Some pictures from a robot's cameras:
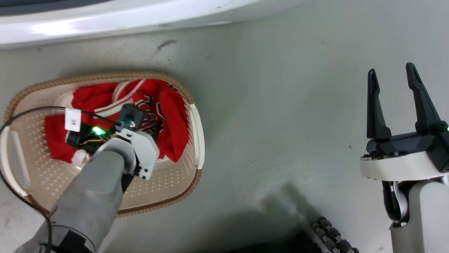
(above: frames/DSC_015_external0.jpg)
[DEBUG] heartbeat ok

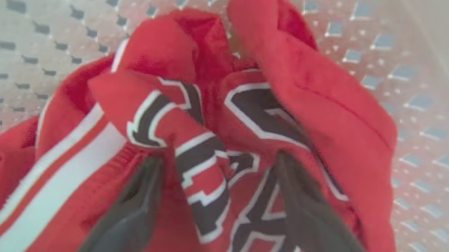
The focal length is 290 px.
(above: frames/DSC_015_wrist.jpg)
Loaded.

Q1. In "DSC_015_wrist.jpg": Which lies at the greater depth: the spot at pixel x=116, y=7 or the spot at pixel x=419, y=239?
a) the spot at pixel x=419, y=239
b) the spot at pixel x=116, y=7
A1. a

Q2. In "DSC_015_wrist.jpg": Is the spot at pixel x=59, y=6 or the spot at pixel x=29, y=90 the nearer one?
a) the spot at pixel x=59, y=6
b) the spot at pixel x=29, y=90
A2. a

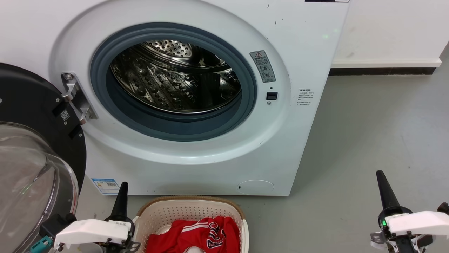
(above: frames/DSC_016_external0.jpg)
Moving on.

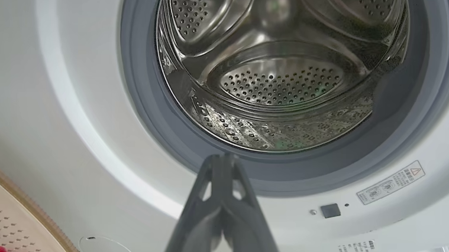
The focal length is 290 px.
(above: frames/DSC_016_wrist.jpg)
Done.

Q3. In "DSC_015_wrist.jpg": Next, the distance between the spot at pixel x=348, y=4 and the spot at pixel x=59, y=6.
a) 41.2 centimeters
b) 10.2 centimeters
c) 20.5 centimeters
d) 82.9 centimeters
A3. b

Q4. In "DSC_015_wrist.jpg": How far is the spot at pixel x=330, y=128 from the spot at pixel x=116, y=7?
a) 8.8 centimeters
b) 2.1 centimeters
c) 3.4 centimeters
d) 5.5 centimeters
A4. a

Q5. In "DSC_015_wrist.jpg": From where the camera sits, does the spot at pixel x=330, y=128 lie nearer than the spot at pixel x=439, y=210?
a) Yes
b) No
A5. a

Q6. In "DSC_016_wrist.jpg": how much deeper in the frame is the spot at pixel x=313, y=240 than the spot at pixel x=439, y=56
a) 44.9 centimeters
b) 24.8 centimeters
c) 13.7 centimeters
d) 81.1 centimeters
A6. c

